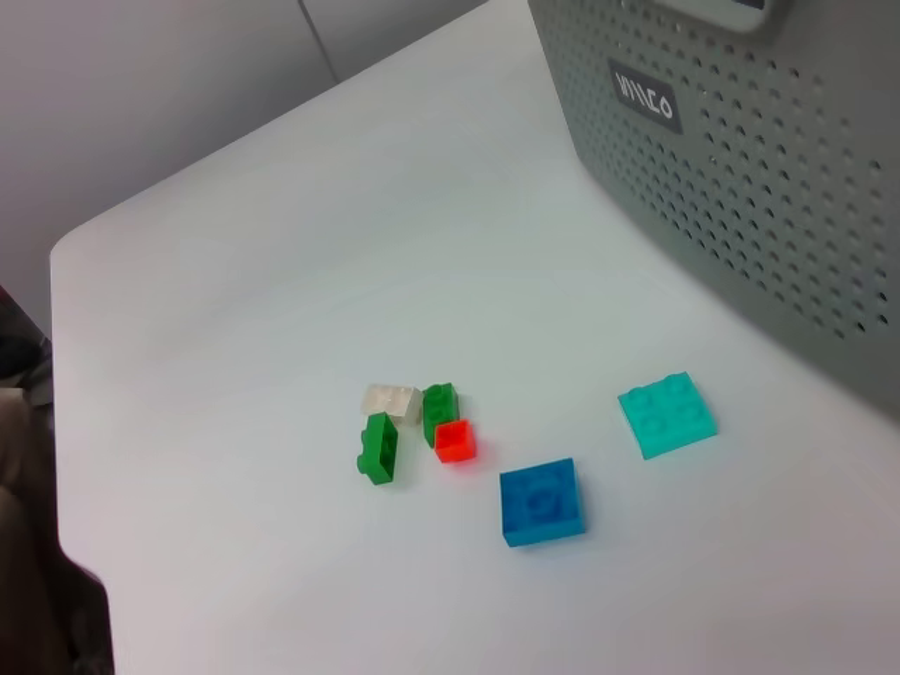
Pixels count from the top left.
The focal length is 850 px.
What's the camera depth reading for the red block @ (x=454, y=439)? (Unit: millimeters) Reply in plain English. Somewhere near 393 mm.
What gripper opening do I need for the red block @ (x=454, y=439)? (Unit: millimeters) Reply in plain English. Probably around 18 mm.
I'd like the distance from the camera to the teal block @ (x=670, y=418). (Unit: millimeters) Reply in plain English. 358 mm or so.
